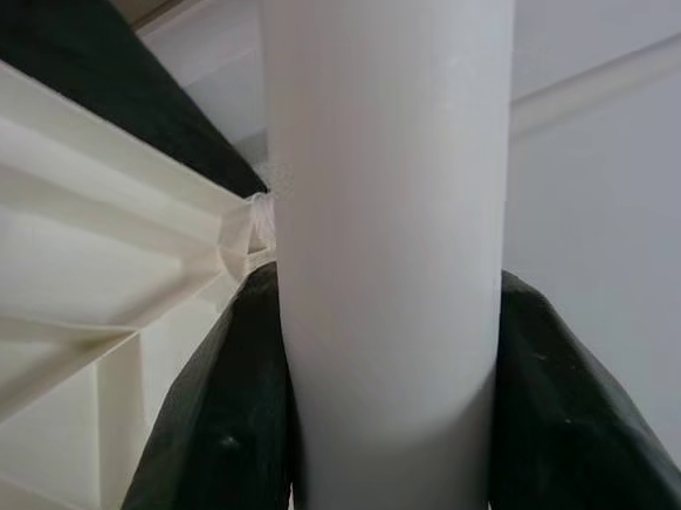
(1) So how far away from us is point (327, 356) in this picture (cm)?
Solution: 6.3 centimetres.
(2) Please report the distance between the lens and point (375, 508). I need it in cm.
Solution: 6.5 centimetres.
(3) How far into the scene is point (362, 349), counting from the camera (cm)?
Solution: 6.1 centimetres.
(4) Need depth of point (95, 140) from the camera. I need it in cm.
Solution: 32.4 centimetres.
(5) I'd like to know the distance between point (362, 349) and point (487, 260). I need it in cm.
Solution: 2.1 centimetres.
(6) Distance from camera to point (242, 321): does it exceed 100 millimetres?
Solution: No.
